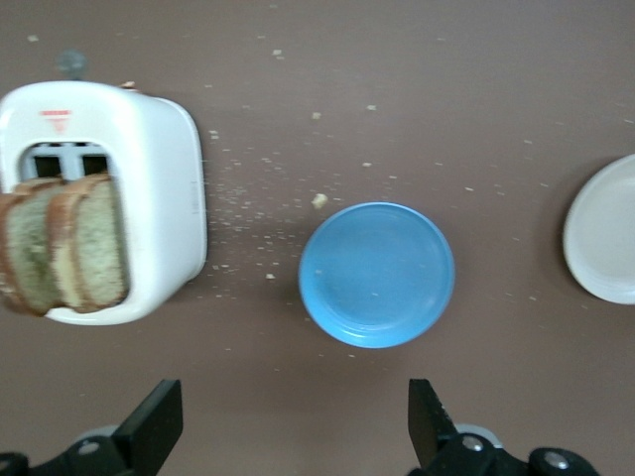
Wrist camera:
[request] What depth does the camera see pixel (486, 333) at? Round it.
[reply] The depth is 21 inches.
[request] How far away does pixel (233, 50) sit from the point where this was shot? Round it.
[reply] Close to 18 inches.
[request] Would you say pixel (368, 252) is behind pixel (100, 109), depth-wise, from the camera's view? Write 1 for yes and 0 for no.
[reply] 1
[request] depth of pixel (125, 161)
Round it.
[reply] Roughly 13 inches.
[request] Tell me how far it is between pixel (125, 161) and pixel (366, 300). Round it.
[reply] approx 13 inches
